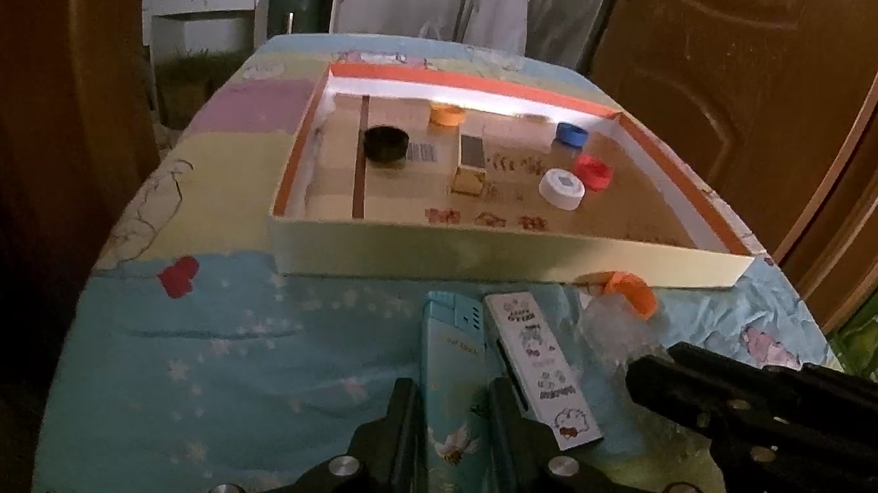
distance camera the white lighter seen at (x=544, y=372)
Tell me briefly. The white lighter seen at (x=544, y=372) has a depth from the camera of 6.1 inches.
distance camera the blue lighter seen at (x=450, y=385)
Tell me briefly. The blue lighter seen at (x=450, y=385) has a depth from the camera of 4.7 inches.
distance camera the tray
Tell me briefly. The tray has a depth from the camera of 7.0 inches.
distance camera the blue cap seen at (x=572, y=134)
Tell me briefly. The blue cap seen at (x=572, y=134) has a depth from the camera of 12.8 inches.
